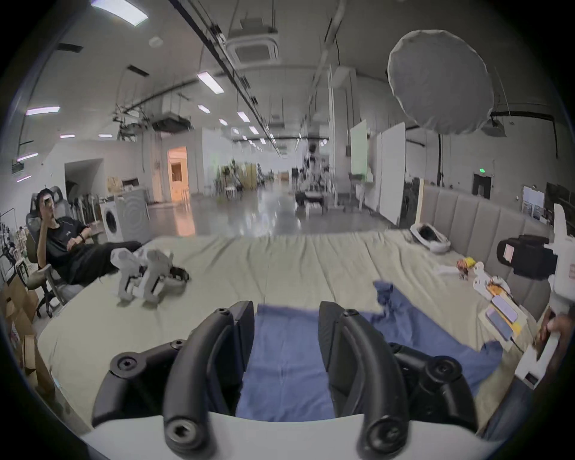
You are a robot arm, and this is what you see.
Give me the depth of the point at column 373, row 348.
approx. 52 millimetres
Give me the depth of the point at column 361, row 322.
approx. 70 millimetres
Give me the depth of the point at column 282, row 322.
approx. 418 millimetres
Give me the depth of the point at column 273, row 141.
approx. 6566 millimetres
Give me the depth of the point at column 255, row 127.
approx. 6468 millimetres
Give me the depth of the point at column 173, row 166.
approx. 5868 millimetres
